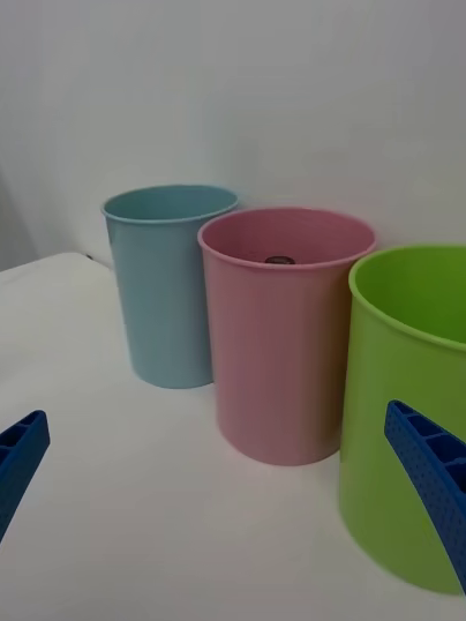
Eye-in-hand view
Question: Distance of the spot at column 443, row 215 from camera < 23 inches? Answer in JSON.
Answer: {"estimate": true}

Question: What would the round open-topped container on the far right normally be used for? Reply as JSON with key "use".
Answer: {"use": "holding trash or other small items"}

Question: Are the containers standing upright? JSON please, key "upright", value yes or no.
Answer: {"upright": "yes"}

Question: Which lies at the greater depth: the pink bin at column 284, row 345 or the light blue bin at column 167, row 287? Answer in JSON.
Answer: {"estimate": "light blue bin"}

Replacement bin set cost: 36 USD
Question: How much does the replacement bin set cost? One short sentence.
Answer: The replacement bin set costs 36 USD.

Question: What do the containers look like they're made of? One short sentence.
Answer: They look like they're made of plastic.

Question: Next, the distance between the pink bin at column 284, row 345 and the spot at column 443, row 215. [inches] Answer in JSON.
Answer: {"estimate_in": 7.3}

